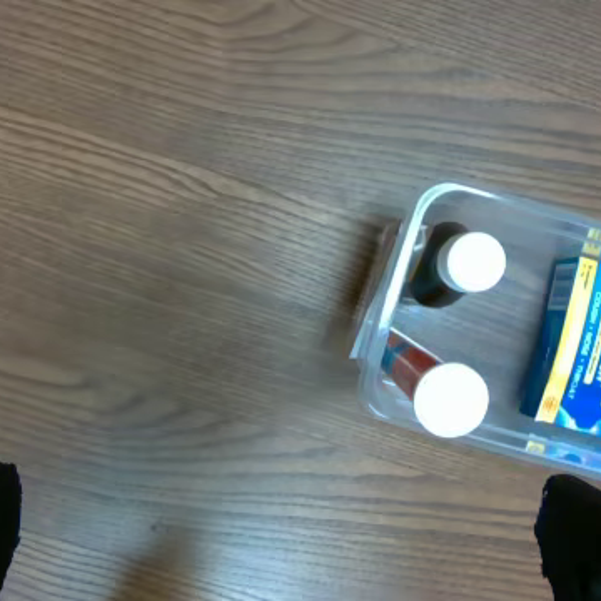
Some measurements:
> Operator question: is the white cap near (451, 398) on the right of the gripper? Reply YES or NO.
YES
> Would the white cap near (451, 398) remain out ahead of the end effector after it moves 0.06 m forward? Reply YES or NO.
YES
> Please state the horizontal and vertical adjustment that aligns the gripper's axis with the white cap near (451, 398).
0.079 m right / 0.075 m down
